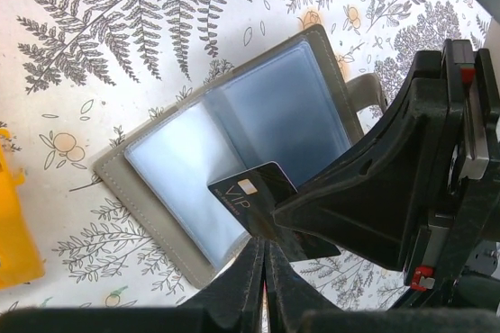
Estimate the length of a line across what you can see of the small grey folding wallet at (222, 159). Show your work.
Actual size ≈ 15.6 cm
Endpoints: (145, 228), (335, 61)
Size in pixels = √((335 - 145)² + (228 - 61)²) = 253 px
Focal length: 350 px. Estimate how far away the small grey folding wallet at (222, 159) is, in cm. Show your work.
Depth = focal length · actual size / size in pixels = 350 · 15.6 / 253 = 21.6 cm
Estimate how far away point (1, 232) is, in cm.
11.5
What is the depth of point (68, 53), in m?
0.175
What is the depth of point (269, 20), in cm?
23.5
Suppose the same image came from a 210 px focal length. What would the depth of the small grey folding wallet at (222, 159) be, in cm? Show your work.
Depth = focal length · actual size / size in pixels = 210 · 15.6 / 253 = 12.9 cm
